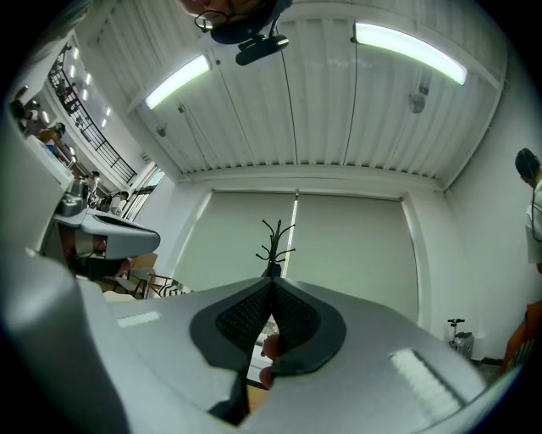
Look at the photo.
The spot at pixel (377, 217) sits 4.7 feet from the camera.
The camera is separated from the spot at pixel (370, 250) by 4.1 feet.
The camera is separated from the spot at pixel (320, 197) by 5.9 feet.
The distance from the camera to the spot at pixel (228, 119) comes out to 4.7 feet.
